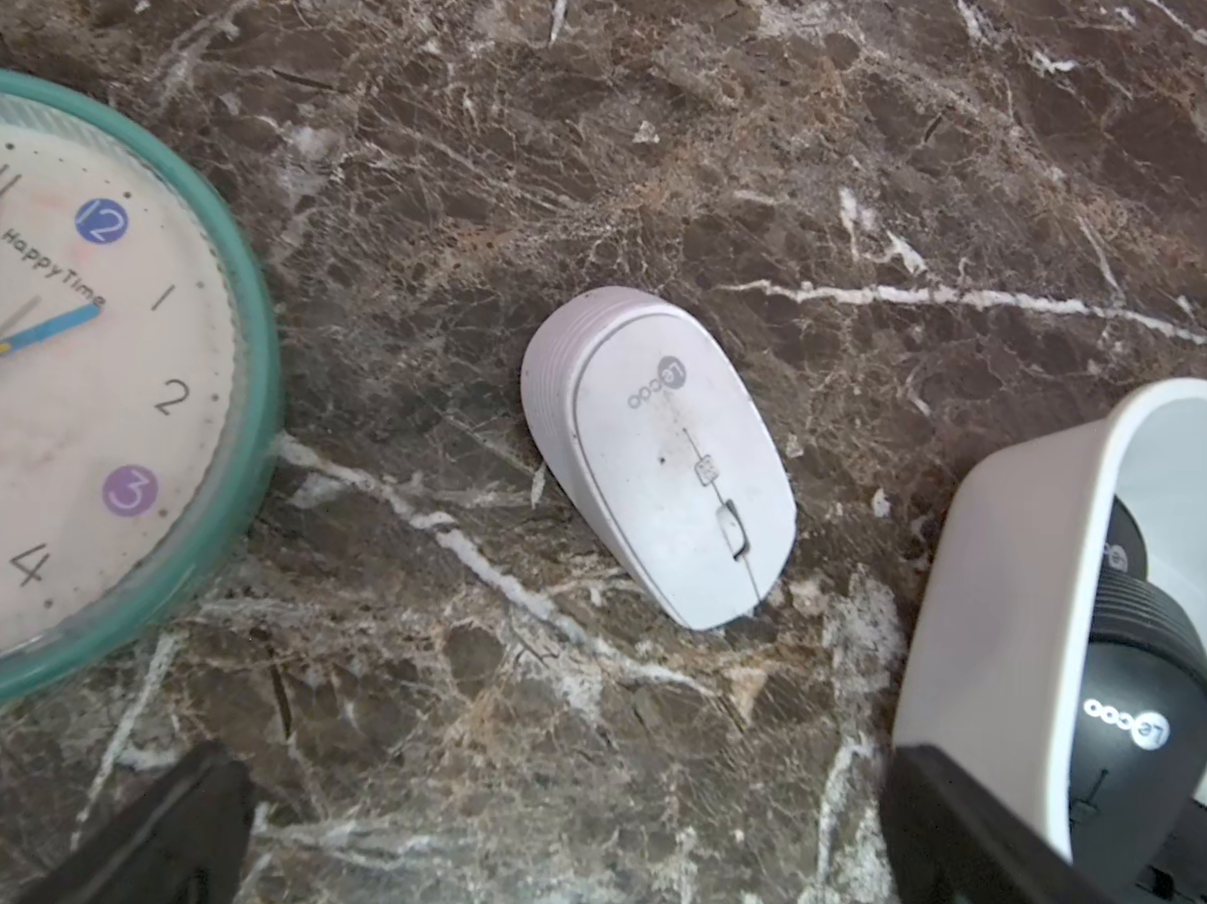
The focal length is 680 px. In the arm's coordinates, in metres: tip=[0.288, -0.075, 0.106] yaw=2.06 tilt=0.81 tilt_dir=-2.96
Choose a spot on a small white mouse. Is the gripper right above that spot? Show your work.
Small white mouse: pixel (651, 436)
Going straight down, the gripper lands at: (459, 699)
Offset right in the picture ~ 0.043 m
Offset up in the picture ~ 0.063 m
Picture right, in the arm's axes = (cos(yaw), sin(yaw)) = (cos(2.06), sin(2.06)) = (-0.470, 0.883)
Picture up, in the arm's axes = (-sin(yaw), cos(yaw)) = (-0.883, -0.470)
Move = offset right * picture right + offset up * picture up = 0.043 * (-0.470, 0.883) + 0.063 * (-0.883, -0.470) = (-0.076, 0.008) m
Target = tip + move = (0.288, -0.075) + (-0.076, 0.008) = (0.212, -0.067) m
Distance to move = sqrt((-0.076)**2 + 0.008**2) = 0.076 m
Lined up (within 0.02 m)? 0.076 >= 0.02, so no
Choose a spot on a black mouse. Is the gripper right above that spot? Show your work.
Black mouse: pixel (1149, 701)
Going straight down, the gripper lands at: (459, 699)
Offset right in the picture ~ 0.165 m
Offset up in the picture ~ 0.001 m
Picture right, in the arm's axes = (cos(yaw), sin(yaw)) = (cos(2.06), sin(2.06)) = (-0.470, 0.883)
Picture up, in the arm's axes = (-sin(yaw), cos(yaw)) = (-0.883, -0.470)
Move = offset right * picture right + offset up * picture up = 0.165 * (-0.470, 0.883) + 0.001 * (-0.883, -0.470) = (-0.078, 0.145) m
Target = tip + move = (0.288, -0.075) + (-0.078, 0.145) = (0.210, 0.070) m
Distance to move = sqrt((-0.078)**2 + 0.145**2) = 0.165 m
Lined up (within 0.02 m)? 0.165 >= 0.02, so no
